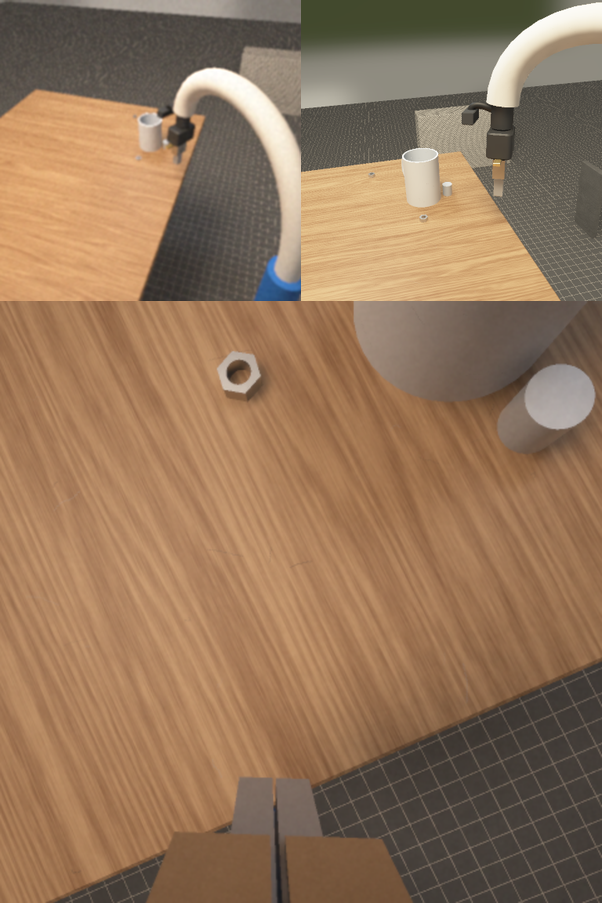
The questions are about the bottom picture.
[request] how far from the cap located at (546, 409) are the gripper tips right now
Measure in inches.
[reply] Around 6.2 inches.
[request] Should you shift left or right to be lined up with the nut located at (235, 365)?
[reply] Left.
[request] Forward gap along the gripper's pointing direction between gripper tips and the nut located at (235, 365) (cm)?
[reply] Around 6.5 centimetres.
